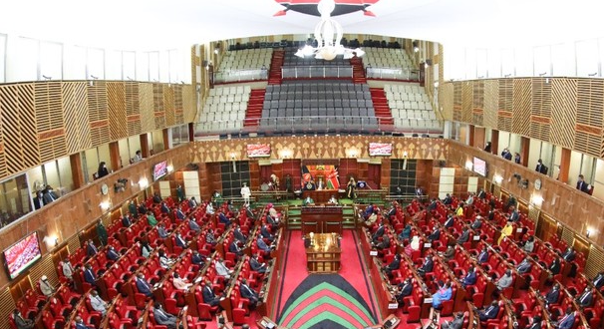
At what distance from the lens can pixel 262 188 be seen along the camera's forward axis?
2123 cm

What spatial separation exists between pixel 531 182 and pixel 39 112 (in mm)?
14450

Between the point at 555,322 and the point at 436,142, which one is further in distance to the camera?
the point at 436,142

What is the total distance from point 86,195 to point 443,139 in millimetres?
15528

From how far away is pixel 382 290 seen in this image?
10.9 meters

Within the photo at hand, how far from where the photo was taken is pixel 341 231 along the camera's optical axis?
53.1ft

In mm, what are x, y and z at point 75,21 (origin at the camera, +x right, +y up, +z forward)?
(-5584, 3521, 10506)

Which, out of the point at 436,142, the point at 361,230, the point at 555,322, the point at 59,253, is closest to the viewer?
the point at 555,322

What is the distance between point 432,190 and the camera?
21.0 meters

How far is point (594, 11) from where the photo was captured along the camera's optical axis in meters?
8.86

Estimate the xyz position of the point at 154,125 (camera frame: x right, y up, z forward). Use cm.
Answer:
(-582, 155, 1673)

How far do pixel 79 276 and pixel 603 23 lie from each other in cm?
1422

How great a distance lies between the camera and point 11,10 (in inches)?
342

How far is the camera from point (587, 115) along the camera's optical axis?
1048cm

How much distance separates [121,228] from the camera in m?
14.2

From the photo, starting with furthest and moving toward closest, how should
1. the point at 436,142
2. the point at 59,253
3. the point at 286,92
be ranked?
the point at 286,92 > the point at 436,142 > the point at 59,253

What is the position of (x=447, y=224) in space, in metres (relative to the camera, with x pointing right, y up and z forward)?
(5.43, -2.26, 15.40)

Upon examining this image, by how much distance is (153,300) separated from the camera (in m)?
10.3

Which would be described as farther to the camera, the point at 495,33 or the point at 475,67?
the point at 475,67

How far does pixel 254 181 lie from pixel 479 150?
1113 cm

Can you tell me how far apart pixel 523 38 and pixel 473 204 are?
7.19m

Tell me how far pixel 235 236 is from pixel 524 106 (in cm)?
1054

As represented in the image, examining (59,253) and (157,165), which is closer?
(59,253)
